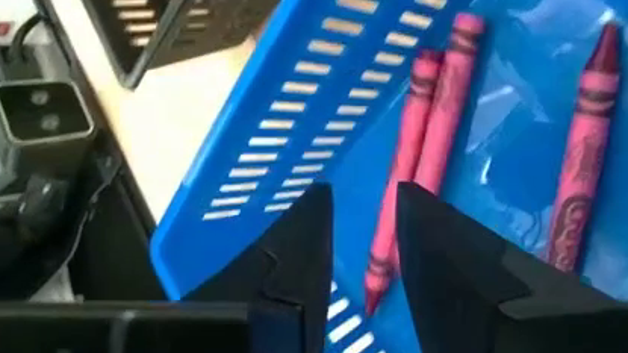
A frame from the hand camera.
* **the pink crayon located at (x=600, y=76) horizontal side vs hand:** right
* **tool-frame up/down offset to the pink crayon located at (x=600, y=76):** 2.5 cm up
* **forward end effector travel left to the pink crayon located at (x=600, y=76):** 1.2 cm
